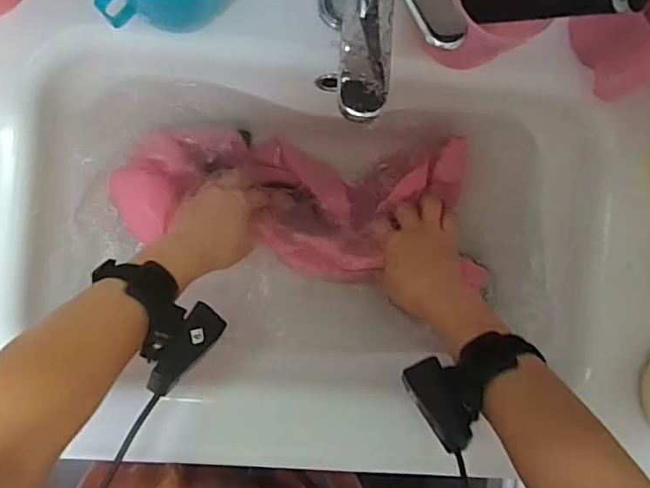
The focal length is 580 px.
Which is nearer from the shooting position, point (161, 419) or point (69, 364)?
point (69, 364)

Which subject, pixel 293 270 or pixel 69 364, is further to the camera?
pixel 293 270

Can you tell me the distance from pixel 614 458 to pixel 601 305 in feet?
0.69

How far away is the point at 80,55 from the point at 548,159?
45.1cm

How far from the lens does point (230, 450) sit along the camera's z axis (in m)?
0.54

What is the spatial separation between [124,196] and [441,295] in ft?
0.98

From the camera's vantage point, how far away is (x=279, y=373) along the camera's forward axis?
1.890ft

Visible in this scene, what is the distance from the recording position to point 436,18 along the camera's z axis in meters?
0.35

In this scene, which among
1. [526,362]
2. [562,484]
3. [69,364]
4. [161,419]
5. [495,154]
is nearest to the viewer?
[69,364]

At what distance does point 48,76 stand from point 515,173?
1.496ft

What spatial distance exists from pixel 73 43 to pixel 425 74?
368 millimetres

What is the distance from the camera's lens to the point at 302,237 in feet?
1.86

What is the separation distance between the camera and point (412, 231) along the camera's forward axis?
54.8 cm

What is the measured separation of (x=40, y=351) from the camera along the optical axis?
32.0cm

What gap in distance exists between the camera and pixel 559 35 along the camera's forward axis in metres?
0.56

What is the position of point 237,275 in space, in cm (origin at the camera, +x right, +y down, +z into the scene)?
(-9.0, 3.2, 58.8)

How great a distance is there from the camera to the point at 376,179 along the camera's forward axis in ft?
1.94

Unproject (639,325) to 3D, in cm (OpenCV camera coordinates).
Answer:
(28.1, 7.3, 54.0)

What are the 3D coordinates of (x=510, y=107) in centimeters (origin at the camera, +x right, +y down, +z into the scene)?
(18.8, -14.0, 60.6)

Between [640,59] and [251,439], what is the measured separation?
0.47 m

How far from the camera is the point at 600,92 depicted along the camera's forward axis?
0.50 meters

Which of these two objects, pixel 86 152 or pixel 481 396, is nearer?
pixel 481 396

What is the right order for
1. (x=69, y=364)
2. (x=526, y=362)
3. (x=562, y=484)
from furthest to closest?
(x=526, y=362) → (x=562, y=484) → (x=69, y=364)
